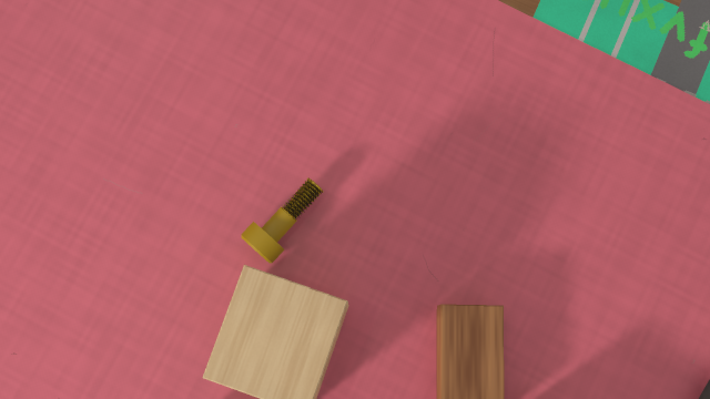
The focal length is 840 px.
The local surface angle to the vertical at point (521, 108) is 90°.
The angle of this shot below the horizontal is 81°.
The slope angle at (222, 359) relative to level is 0°.
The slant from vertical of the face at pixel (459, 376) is 90°.
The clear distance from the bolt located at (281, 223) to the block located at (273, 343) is 0.006 m.
